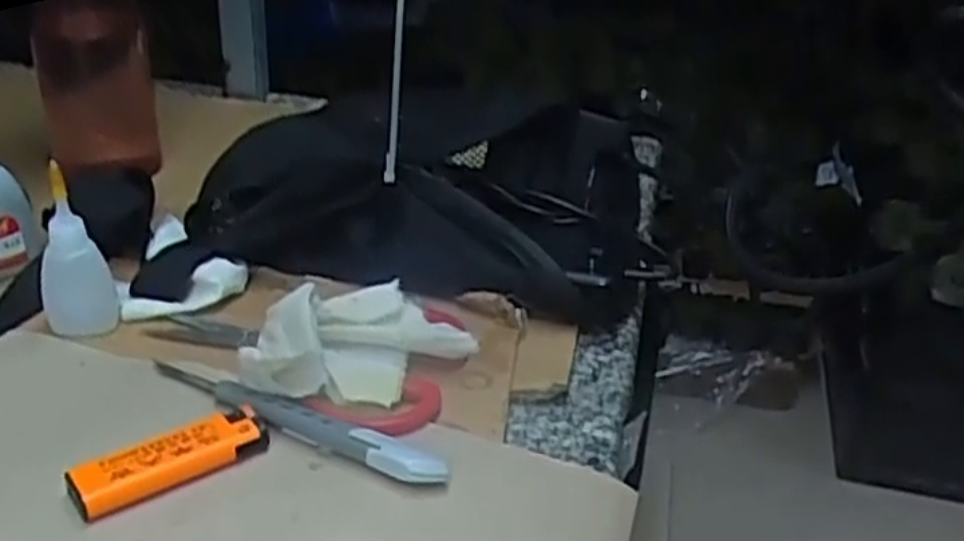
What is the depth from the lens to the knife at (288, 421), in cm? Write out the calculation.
Edge pixels: (157, 361), (449, 481)
True size parallel to the image plane ≈ 14.1 cm
Size in pixels = √((449 − 157)² + (481 − 361)²) = 316 px
Focal length ≈ 930 px
Depth = focal length × true size / size in pixels = 930 × 14.1 / 316 = 41.5 cm
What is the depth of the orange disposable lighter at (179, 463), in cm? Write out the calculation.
Edge pixels: (71, 498), (262, 422)
True size parallel to the image plane ≈ 8.6 cm
Size in pixels = √((262 − 71)² + (498 − 422)²) = 206 px
Depth = focal length × true size / size in pixels = 930 × 8.6 / 206 = 38.8 cm
